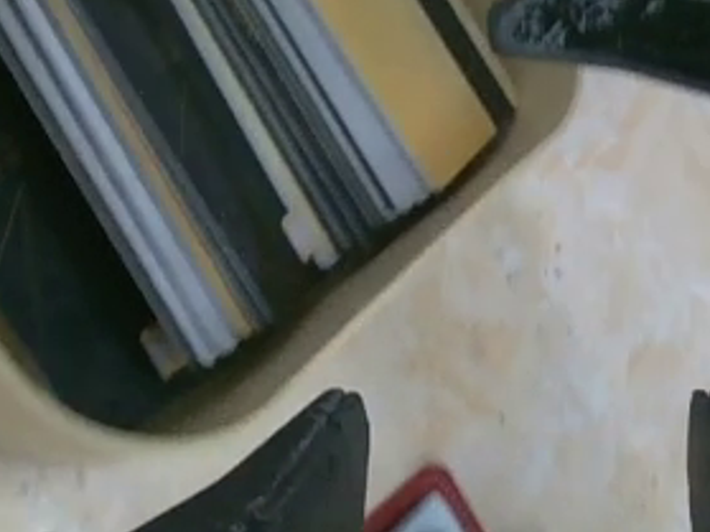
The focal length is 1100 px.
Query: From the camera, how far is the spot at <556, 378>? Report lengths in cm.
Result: 33.0 cm
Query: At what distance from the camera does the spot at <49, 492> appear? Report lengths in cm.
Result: 23.8 cm
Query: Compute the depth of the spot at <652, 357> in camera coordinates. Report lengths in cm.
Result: 36.0 cm
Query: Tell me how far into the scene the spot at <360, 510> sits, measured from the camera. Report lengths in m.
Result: 0.145 m
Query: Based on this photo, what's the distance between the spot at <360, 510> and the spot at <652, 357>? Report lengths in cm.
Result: 23.6 cm
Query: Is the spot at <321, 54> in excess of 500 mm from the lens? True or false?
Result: False
